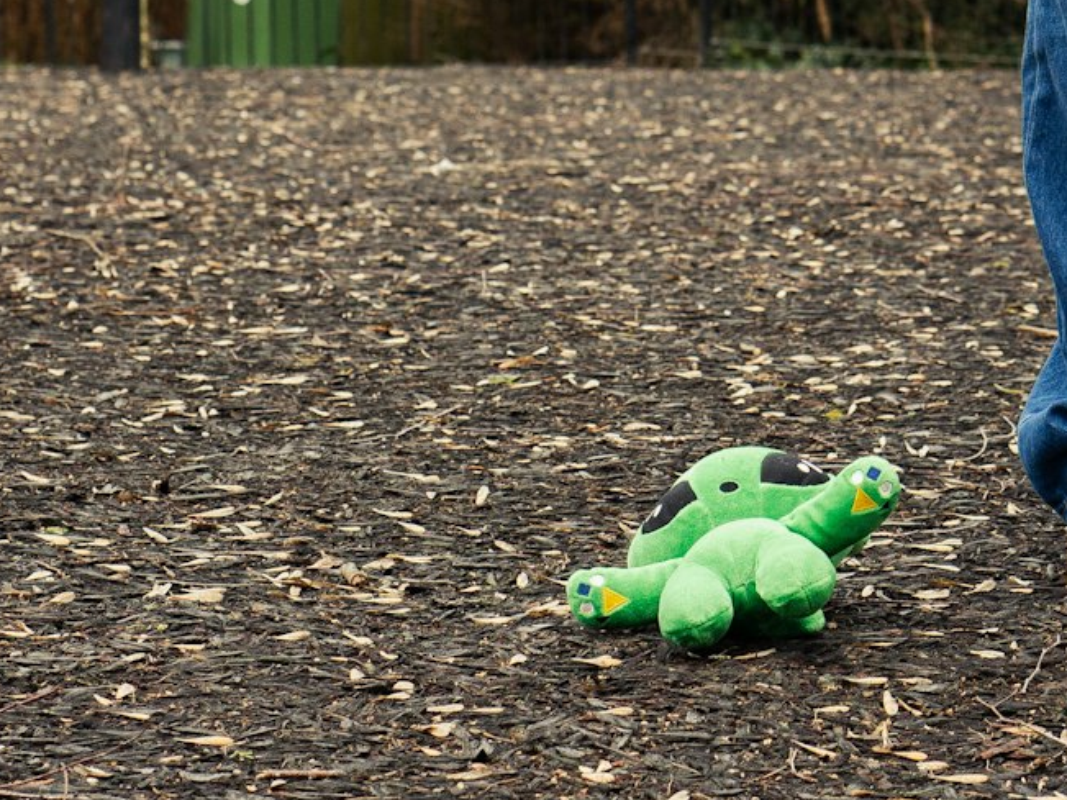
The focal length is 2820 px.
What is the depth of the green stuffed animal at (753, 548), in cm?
210.7
